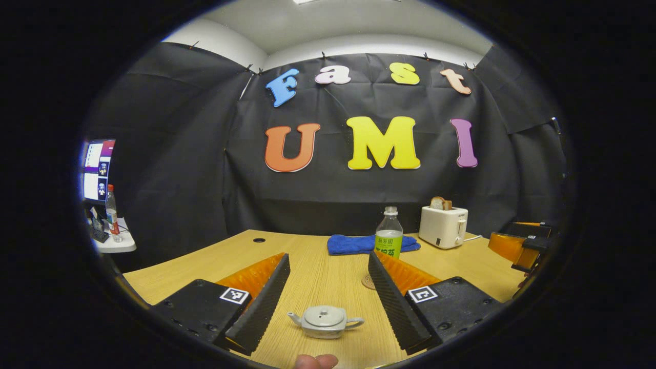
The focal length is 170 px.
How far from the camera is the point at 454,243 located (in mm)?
415

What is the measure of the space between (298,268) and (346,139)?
643 millimetres

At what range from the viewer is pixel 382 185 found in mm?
694

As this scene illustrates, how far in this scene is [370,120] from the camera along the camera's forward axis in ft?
2.362

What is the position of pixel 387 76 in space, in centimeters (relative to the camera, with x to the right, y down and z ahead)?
(35.5, -75.1, 70.5)

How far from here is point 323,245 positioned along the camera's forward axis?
0.599 metres

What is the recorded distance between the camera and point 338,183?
73.1 centimetres

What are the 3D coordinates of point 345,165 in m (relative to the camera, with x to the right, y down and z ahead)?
(0.084, -0.114, 0.734)

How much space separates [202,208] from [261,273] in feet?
2.801

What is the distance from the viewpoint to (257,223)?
0.811 metres

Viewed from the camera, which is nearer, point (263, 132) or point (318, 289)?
point (318, 289)

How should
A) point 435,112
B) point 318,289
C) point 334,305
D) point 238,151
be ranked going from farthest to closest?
point 238,151 → point 435,112 → point 318,289 → point 334,305

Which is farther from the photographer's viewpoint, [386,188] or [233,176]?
[233,176]

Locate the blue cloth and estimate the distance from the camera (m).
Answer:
(353,244), 0.548 m

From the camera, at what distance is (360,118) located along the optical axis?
73.2 centimetres

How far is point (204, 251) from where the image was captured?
396mm

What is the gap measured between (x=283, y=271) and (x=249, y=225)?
81.7 cm

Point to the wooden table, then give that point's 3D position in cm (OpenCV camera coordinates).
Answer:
(318, 276), at (-2.3, 25.6, 36.1)

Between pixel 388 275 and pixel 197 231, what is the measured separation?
92.9 centimetres
